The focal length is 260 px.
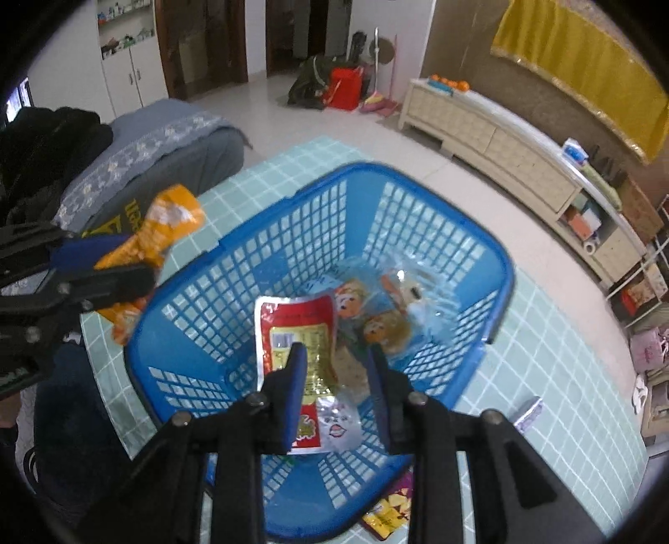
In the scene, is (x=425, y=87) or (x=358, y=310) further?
(x=425, y=87)

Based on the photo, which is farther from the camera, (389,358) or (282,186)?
(282,186)

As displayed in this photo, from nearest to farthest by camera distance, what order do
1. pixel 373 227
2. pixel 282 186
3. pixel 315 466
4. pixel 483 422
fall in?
pixel 483 422 → pixel 315 466 → pixel 373 227 → pixel 282 186

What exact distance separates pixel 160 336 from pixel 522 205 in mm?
1614

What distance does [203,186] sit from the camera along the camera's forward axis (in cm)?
54.9

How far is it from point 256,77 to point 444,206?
9.635ft

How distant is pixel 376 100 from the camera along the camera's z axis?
1486 millimetres

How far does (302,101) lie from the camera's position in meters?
1.426

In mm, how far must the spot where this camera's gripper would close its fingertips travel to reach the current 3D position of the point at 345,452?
105

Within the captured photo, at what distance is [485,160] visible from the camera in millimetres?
1114

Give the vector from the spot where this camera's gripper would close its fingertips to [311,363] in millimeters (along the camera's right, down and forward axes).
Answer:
(-21, 29, 81)

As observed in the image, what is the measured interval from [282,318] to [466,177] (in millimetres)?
1362

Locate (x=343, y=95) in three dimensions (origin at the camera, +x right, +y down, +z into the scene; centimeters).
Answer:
(5.4, -129.9, 140.2)

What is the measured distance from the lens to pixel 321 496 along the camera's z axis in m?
0.118

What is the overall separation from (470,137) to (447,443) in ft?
4.959

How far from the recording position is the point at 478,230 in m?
0.189

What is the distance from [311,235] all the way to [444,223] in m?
0.119

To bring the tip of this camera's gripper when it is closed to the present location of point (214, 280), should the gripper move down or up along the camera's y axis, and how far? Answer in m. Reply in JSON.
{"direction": "up", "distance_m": 0.040}

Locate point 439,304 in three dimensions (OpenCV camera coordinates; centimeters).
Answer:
(7.6, 1.3, 17.7)

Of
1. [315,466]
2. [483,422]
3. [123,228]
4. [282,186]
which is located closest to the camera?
[483,422]

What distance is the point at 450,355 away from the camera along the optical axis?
17.0 cm

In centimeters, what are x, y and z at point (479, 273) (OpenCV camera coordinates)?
(12.6, -1.1, 19.9)

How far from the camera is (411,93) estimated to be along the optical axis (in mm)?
1134

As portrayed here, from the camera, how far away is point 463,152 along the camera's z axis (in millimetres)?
1179

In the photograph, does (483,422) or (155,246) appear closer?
(483,422)

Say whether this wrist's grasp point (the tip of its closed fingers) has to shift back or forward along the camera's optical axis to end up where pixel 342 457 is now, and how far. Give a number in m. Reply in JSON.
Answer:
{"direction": "forward", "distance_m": 0.037}

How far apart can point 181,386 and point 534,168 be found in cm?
152.5
